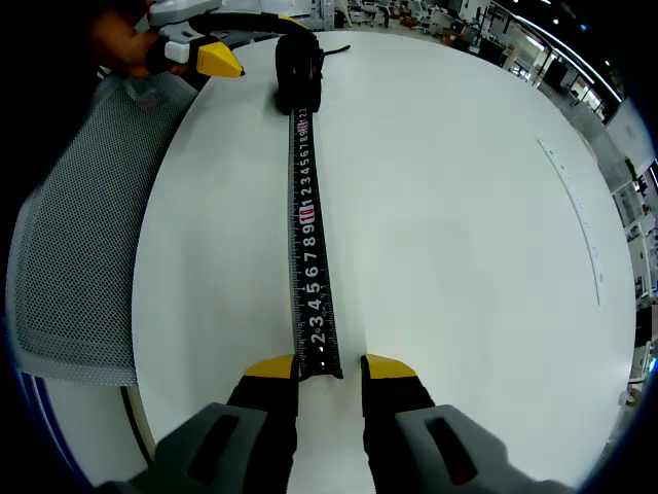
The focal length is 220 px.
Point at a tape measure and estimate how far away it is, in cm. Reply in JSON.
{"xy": [316, 340], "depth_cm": 11.0}
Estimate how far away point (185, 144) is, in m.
0.19
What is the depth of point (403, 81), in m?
0.23
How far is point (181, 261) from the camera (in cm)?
14.8
